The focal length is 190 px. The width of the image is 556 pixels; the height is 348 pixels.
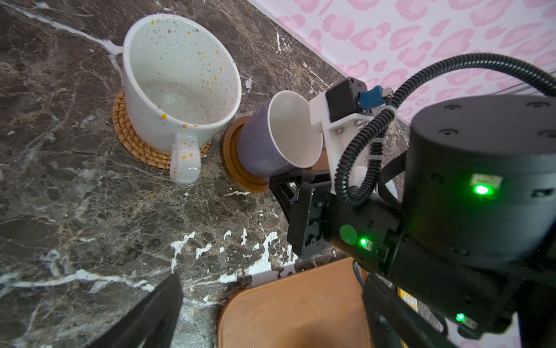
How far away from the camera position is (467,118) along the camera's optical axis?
90 millimetres

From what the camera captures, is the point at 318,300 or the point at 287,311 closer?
the point at 287,311

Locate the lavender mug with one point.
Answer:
[258,147]

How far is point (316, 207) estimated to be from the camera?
0.541 ft

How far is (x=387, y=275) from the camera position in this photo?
0.457 ft

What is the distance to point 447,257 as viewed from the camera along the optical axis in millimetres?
100

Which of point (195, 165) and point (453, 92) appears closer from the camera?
point (195, 165)

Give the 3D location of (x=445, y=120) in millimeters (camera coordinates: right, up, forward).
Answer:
(84, 24, 94)

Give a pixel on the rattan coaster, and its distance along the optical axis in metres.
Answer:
(132, 141), 0.207 metres

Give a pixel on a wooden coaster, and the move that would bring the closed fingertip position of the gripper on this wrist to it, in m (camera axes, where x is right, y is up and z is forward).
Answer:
(237,175), offset (-0.044, 0.049, 0.171)

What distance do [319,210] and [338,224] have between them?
19 mm

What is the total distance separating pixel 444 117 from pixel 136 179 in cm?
25.6

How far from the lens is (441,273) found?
0.376ft

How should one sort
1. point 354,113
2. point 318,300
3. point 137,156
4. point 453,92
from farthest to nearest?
point 453,92 → point 318,300 → point 137,156 → point 354,113

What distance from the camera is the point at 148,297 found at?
0.248 feet

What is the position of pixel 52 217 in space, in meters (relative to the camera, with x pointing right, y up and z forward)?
(-0.189, -0.035, 0.168)

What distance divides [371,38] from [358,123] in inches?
16.40

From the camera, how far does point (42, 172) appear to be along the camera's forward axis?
0.555 ft

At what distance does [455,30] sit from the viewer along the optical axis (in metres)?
0.426

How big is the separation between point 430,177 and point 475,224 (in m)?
0.024
